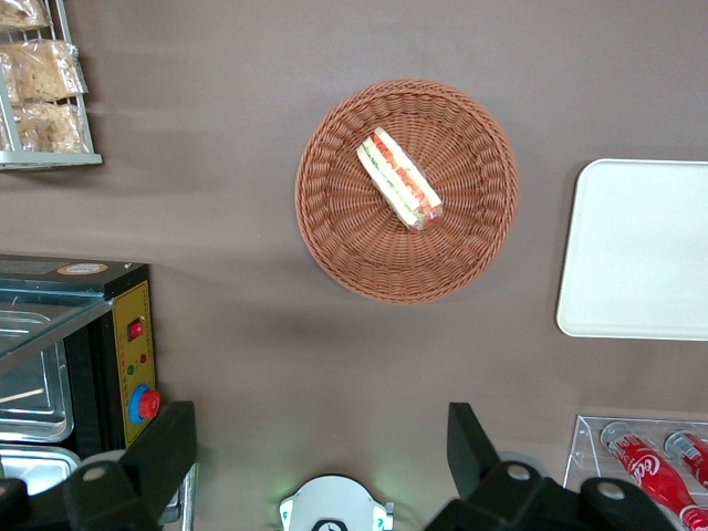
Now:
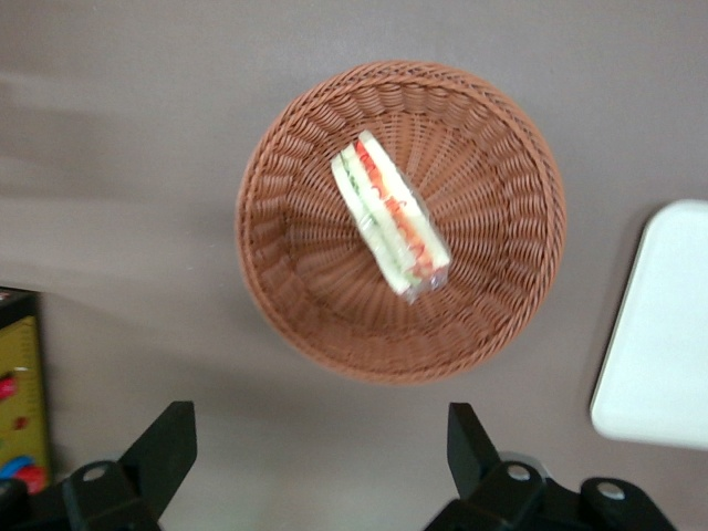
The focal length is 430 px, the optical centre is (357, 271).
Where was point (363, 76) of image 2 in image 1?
[375, 91]
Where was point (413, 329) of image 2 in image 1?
[421, 266]
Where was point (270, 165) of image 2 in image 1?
[316, 155]
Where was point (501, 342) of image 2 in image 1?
[483, 265]
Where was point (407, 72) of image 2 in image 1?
[403, 86]
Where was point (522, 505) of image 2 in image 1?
on the gripper
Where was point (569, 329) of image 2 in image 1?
[533, 258]
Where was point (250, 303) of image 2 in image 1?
[302, 259]
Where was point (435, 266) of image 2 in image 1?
[432, 205]
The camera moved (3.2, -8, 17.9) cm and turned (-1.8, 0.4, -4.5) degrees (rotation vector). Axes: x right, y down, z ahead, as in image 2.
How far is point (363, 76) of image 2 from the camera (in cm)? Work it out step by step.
In image 1: (375, 91)
Lens distortion: small
Without the rotation = (375, 91) rotated by (1.8, -0.4, 4.5) degrees = (387, 77)
Disparity in x = 387 - 363 = 24 px
Pixels from centre = 387 - 357 = 30 px
Depth = (focal length * move right - pixels from centre * move ahead) / disparity = (430 * 3.2 - 30 * 17.9) / 24 = (1376 - 537) / 24 = 839 / 24 = 35.0 cm
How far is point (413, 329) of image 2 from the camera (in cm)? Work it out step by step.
In image 1: (421, 266)
Lens distortion: small
Without the rotation = (421, 266) rotated by (1.8, -0.4, 4.5) degrees = (419, 257)
Disparity in y = 257 - 329 = -72 px
Pixels from centre = 257 - 271 = -14 px
Depth = (focal length * move down - pixels from centre * move ahead) / disparity = (430 * (-8) - (-14) * 17.9) / (-72) = (-3440 - (-250.6)) / (-72) = -3189.4 / (-72) = 44.3 cm
